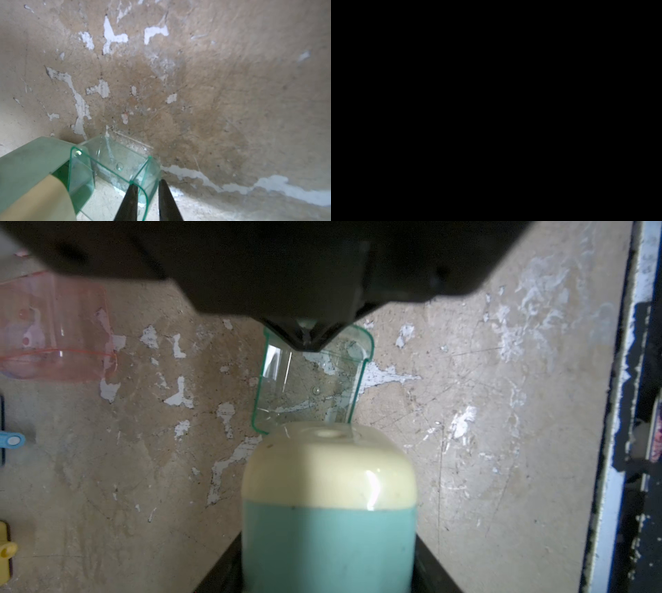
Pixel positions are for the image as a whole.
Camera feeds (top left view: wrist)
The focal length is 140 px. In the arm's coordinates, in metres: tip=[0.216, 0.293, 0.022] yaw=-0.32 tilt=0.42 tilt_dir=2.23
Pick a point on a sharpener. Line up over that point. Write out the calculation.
Sharpener: pixel (23, 178)
Going straight down, the gripper lands at: (147, 187)
Offset right in the picture ≈ -0.070 m
Offset up in the picture ≈ 0.012 m
Picture right, in the arm's axes = (cos(yaw), sin(yaw)) = (cos(-0.32), sin(-0.32)) = (0.949, -0.315)
Picture up, in the arm's axes = (-sin(yaw), cos(yaw)) = (0.315, 0.949)
Move = offset right × picture right + offset up × picture up = -0.070 × (0.949, -0.315) + 0.012 × (0.315, 0.949) = (-0.063, 0.033) m
Target = tip + move = (0.216, 0.293) + (-0.063, 0.033) = (0.153, 0.326) m
Distance to move = √((-0.063)² + 0.033²) = 0.071 m
Lined up already (within 0.02 m)? 0.071 ≥ 0.02, so no
